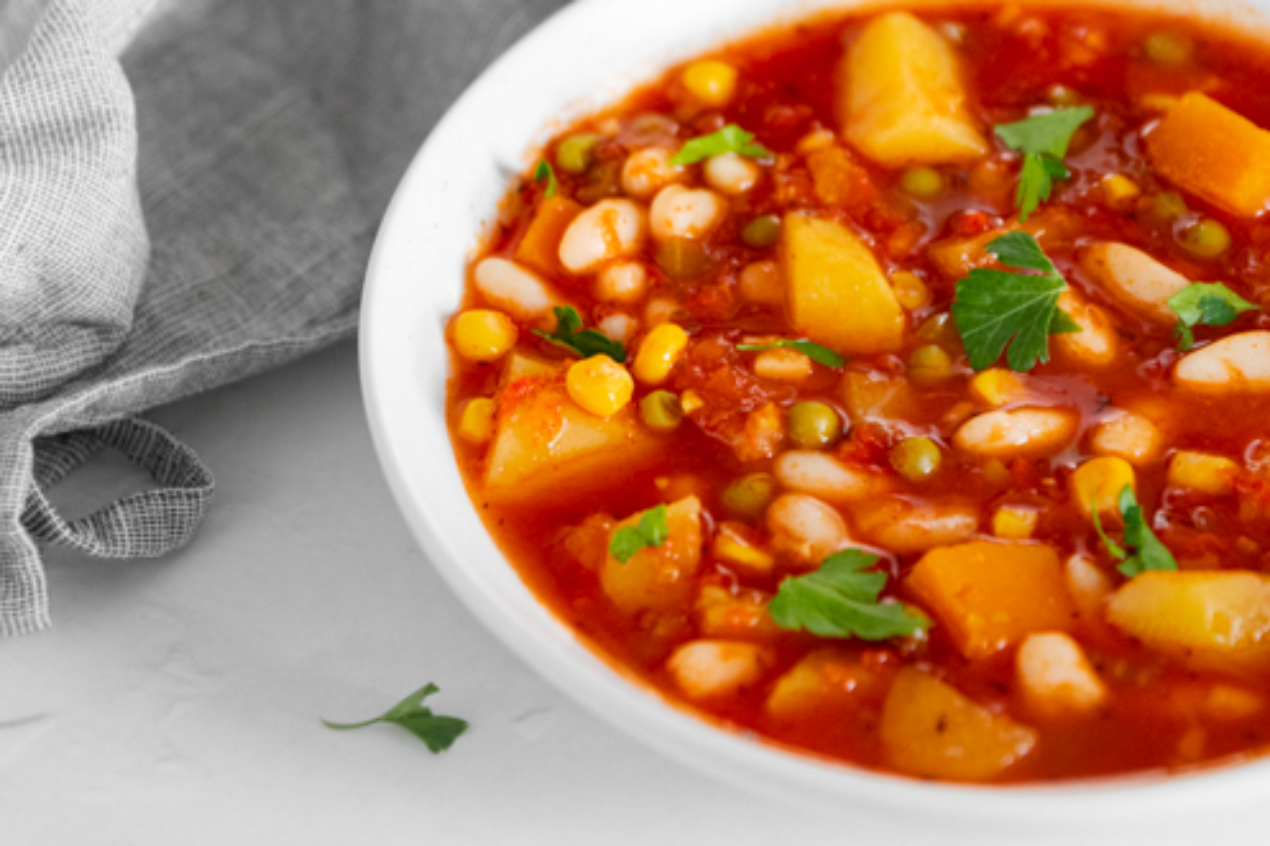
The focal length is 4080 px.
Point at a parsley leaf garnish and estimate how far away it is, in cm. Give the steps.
Pixel: (844, 601)
Endpoints: (778, 591), (926, 614)
Size in pixels = √((926 − 778)² + (614 − 591)²) = 150 px
Actual size ≈ 2.4 cm
Distance from the camera = focal length × actual size ÷ size in pixels = 4080 × 2.4 ÷ 150 = 65.3 cm
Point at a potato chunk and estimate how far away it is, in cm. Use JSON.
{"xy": [1217, 617], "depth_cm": 65.1}
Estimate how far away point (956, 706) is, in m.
0.639
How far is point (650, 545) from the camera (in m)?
0.665
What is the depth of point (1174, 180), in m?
0.740
